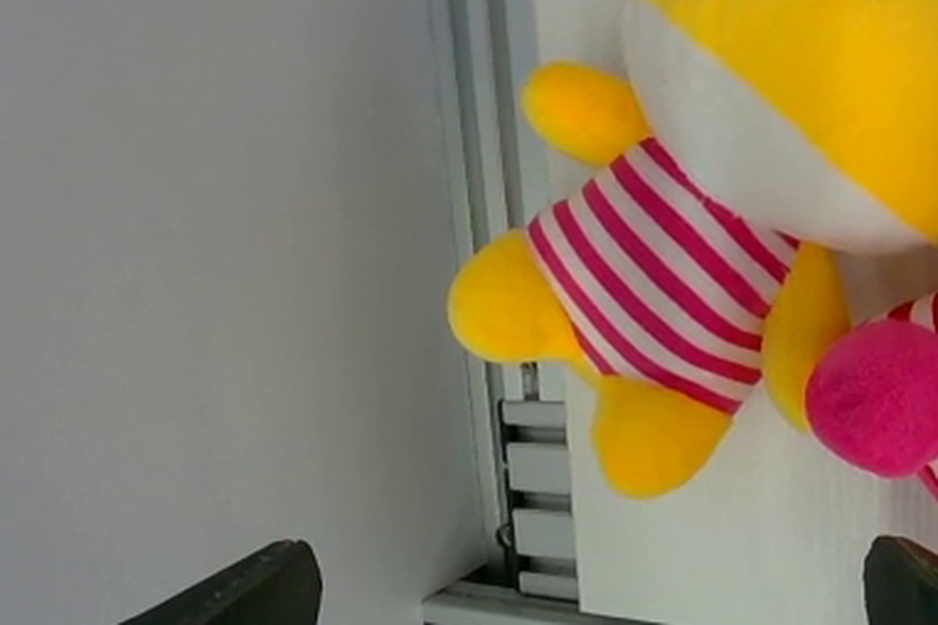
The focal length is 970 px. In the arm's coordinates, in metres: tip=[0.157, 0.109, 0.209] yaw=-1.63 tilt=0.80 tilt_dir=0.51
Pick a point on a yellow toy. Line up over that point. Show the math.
Yellow toy: pixel (840, 28)
Going straight down, the gripper lands at: (804, 434)
Offset right in the image ~ 0.004 m
Offset up in the image ~ 0.096 m
Image right, in the arm's axes = (cos(yaw), sin(yaw)) = (cos(-1.63), sin(-1.63)) = (-0.059, -0.998)
Image up, in the arm's axes = (-sin(yaw), cos(yaw)) = (0.998, -0.059)
Move = offset right * image right + offset up * image up = 0.004 * (-0.059, -0.998) + 0.096 * (0.998, -0.059) = (0.096, -0.010) m
Target = tip + move = (0.157, 0.109) + (0.096, -0.010) = (0.253, 0.099) m
Distance to move = sqrt(0.096**2 + (-0.010)**2) = 0.097 m
Already lined up (within 0.02 m)? 0.097 >= 0.02, so no
